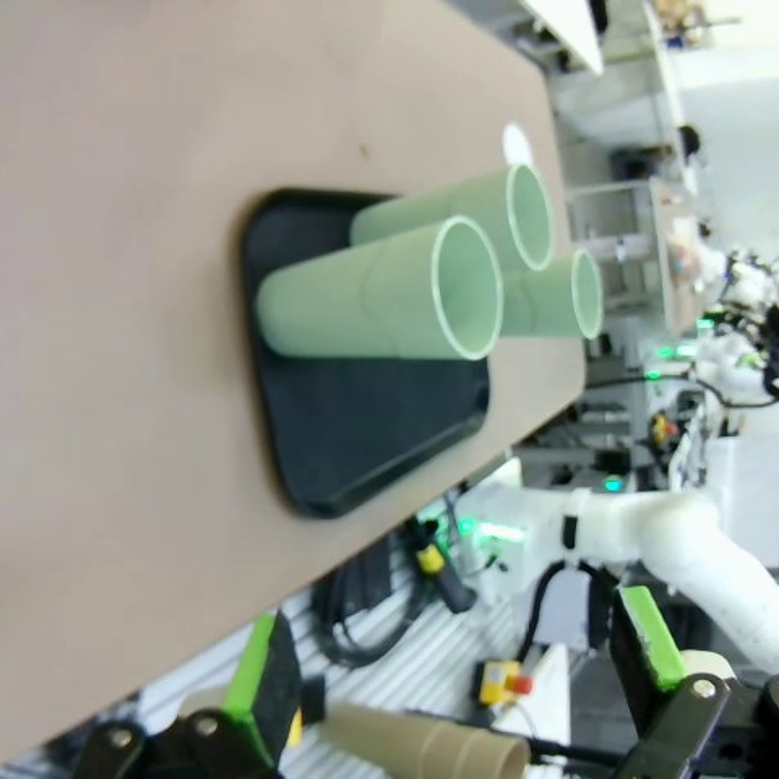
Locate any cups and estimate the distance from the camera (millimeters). (380, 296), 340 millimeters
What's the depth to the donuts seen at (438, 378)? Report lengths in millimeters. I can't find the donuts in this picture.
